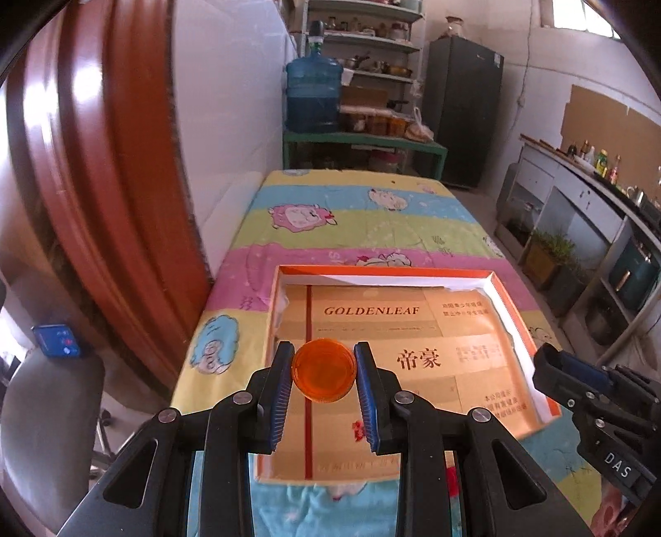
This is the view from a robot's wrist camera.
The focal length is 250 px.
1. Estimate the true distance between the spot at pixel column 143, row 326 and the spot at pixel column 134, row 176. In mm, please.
177 mm
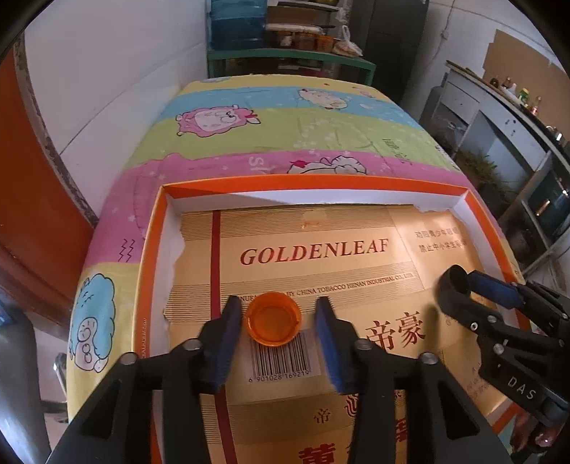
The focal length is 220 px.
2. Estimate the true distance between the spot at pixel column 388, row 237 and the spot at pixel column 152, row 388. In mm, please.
182 mm
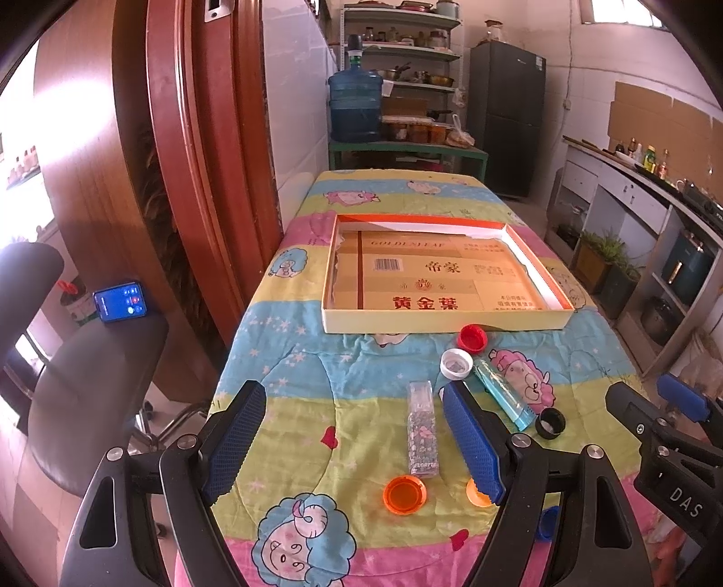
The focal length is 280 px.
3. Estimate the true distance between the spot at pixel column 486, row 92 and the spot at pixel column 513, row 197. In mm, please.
1018 mm
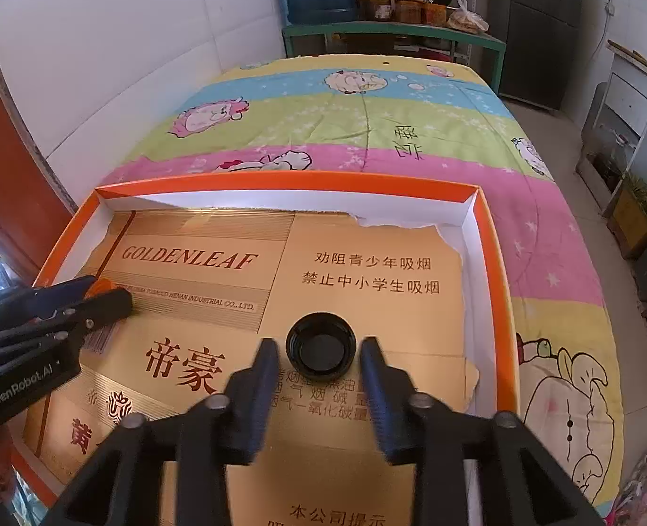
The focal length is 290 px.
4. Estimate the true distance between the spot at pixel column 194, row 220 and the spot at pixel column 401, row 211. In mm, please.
141 mm
